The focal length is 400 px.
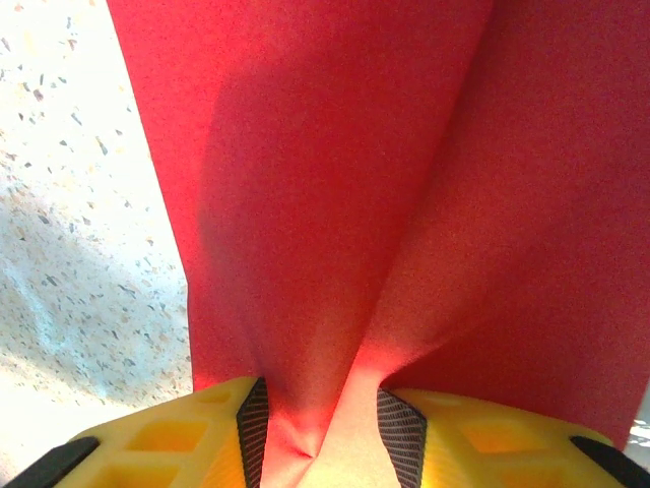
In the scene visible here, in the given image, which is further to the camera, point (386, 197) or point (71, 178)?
point (71, 178)

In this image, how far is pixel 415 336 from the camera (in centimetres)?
8.1

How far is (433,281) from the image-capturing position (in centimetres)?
7.4

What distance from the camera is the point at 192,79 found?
7.5cm

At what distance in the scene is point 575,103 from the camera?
5.4cm

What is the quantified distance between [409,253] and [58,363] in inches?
6.55

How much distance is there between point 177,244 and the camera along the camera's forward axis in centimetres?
9.6

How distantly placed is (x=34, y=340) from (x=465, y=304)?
0.18 metres

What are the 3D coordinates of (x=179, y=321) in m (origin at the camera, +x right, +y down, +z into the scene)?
(-0.041, 0.021, 0.112)

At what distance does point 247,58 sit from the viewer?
0.07 meters

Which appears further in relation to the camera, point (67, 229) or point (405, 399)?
point (67, 229)

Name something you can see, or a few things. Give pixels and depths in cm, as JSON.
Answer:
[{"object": "red paper", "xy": [335, 183], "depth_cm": 7.3}]

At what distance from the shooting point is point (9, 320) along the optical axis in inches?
6.68

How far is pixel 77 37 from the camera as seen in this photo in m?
0.08

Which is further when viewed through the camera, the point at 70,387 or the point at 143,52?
the point at 70,387

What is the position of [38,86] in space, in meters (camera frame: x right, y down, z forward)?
(-0.068, -0.038, 0.093)

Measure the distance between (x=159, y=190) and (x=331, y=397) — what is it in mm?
64

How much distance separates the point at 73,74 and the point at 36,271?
0.272 ft
